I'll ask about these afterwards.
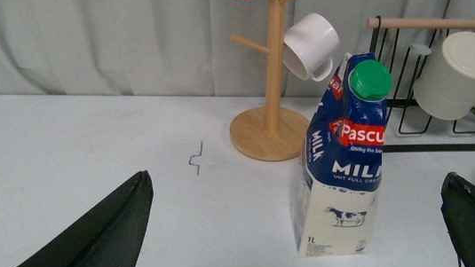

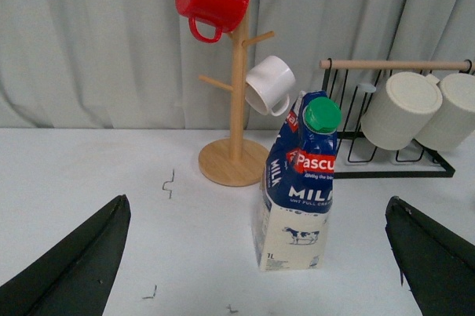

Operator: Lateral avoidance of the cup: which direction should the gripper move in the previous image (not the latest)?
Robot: Left.
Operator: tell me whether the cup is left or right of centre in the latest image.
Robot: Right.
